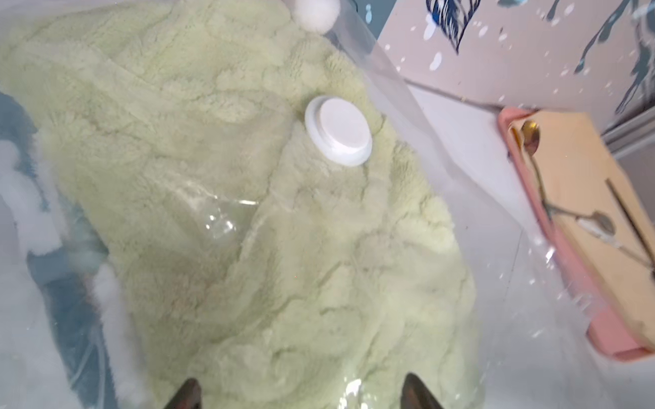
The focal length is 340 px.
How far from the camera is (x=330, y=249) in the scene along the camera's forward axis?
0.196 metres

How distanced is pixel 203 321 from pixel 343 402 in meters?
0.081

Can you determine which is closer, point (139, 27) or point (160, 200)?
point (160, 200)

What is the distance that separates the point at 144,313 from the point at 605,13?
711 mm

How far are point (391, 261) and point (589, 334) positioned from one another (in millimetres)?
417

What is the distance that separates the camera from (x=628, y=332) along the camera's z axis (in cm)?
51.3

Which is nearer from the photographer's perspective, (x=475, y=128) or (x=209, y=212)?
(x=209, y=212)

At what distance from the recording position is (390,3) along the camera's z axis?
0.485 meters

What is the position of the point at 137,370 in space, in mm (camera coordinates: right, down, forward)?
(-90, 74, 154)

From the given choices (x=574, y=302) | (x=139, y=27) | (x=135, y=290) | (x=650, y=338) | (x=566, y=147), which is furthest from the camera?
(x=566, y=147)

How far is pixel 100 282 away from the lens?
0.163m

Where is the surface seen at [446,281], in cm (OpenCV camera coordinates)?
(8.1, 5.0, 24.4)

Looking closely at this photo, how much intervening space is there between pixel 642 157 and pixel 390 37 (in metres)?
0.583

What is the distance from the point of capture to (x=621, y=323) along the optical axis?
51.5 cm

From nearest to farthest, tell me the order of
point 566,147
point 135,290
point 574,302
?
point 135,290 → point 574,302 → point 566,147

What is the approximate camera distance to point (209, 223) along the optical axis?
6.66 inches

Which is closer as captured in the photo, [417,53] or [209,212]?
[209,212]

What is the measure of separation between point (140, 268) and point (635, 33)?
772 millimetres

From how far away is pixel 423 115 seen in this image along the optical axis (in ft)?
1.728

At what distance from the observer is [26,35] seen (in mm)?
168

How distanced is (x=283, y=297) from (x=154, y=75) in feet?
0.449

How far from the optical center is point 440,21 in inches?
20.46

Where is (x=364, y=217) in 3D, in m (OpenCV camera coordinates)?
(0.022, 0.007, 0.216)
